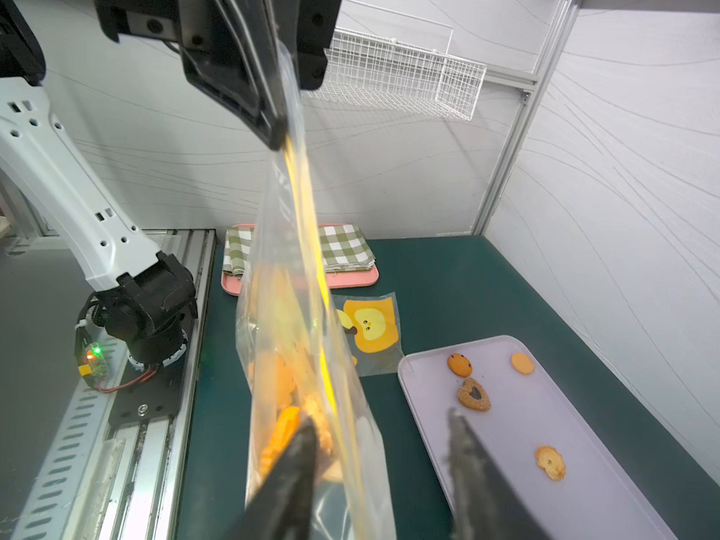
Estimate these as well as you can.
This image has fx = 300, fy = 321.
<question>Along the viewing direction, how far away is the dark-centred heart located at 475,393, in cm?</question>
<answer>approximately 49.6 cm</answer>
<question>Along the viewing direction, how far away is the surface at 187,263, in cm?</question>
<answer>approximately 62.3 cm</answer>
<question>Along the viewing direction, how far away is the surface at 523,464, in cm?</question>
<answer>approximately 42.4 cm</answer>
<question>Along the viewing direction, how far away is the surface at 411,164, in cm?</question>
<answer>approximately 74.0 cm</answer>
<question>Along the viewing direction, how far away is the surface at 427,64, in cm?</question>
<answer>approximately 61.3 cm</answer>
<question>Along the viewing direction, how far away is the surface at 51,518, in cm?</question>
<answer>approximately 32.3 cm</answer>
